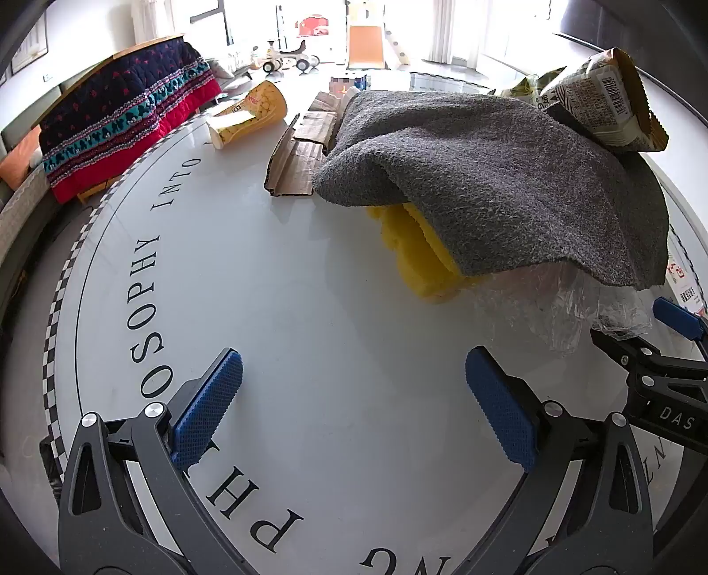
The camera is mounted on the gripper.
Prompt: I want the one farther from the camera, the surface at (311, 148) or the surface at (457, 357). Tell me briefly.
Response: The surface at (311, 148), I'd say.

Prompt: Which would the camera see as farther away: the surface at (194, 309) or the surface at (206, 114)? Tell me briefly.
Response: It's the surface at (206, 114).

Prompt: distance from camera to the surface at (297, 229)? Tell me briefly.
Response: Looks like 15.6 cm.

